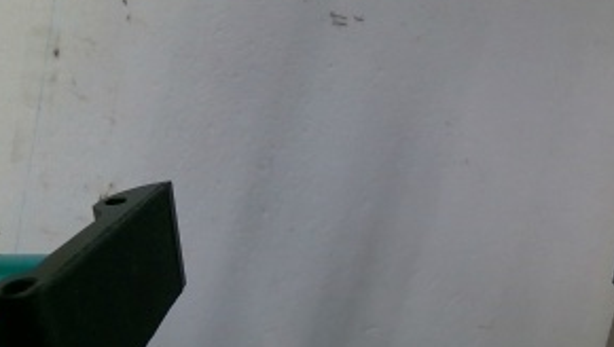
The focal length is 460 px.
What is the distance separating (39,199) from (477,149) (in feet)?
0.71

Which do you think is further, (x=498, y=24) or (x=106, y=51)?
(x=106, y=51)

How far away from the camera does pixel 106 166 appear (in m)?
0.24

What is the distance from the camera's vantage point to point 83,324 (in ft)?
0.23

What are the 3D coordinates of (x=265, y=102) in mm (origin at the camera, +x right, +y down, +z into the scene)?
(-19, -34, 227)

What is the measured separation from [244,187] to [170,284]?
13.2 centimetres

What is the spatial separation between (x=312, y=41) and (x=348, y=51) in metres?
0.02

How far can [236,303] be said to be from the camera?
23.2 cm

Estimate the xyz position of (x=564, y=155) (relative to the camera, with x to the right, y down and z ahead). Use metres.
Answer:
(0.124, -0.009, 0.209)

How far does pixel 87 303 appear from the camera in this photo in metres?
0.07

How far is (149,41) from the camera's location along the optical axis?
23.3 cm

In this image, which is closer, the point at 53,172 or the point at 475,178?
the point at 475,178

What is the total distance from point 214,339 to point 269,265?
0.155 feet

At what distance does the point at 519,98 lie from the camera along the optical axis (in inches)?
8.31

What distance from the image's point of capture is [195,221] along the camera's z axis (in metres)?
0.23

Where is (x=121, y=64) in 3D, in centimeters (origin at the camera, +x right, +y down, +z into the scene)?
(-8.9, -5.3, 23.5)

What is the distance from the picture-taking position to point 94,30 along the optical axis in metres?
0.24

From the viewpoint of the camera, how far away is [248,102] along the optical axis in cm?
22.8

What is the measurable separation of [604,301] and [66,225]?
0.27 meters
